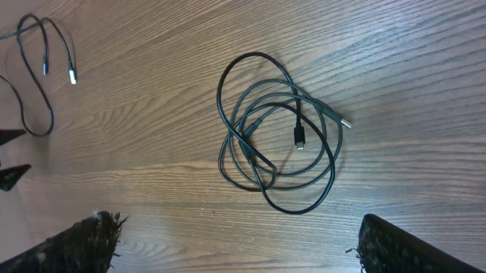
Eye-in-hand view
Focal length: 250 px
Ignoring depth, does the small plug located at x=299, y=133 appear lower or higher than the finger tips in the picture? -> Higher
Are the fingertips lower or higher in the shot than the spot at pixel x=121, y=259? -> Higher
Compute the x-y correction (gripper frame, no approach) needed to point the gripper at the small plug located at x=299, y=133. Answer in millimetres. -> Right: 71 mm, down: 53 mm
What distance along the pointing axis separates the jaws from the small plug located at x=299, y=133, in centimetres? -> Roughly 20.7 cm
